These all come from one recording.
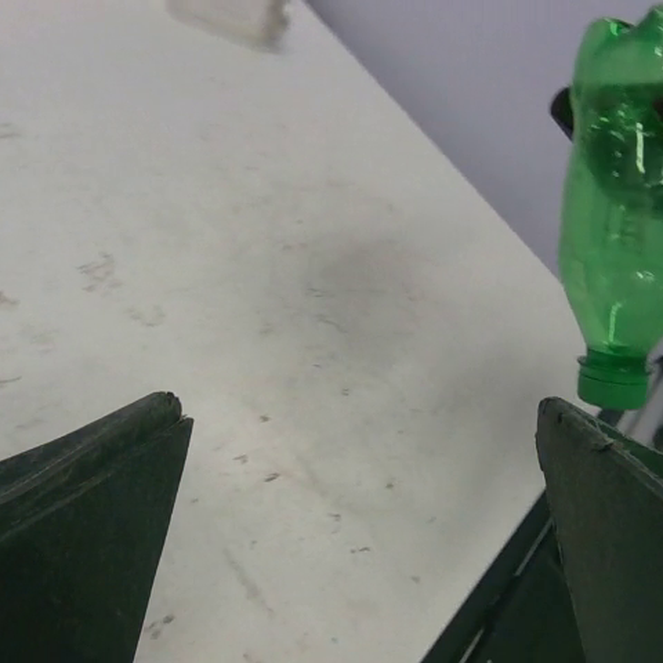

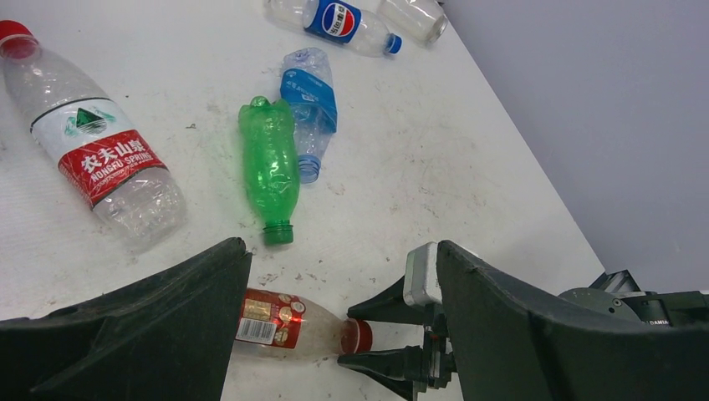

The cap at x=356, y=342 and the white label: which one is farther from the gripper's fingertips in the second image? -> The white label.
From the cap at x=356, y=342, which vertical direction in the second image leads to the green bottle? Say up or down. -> Up.
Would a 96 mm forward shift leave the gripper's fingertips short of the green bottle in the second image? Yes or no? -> Yes.
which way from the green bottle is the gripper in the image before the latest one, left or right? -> Left.
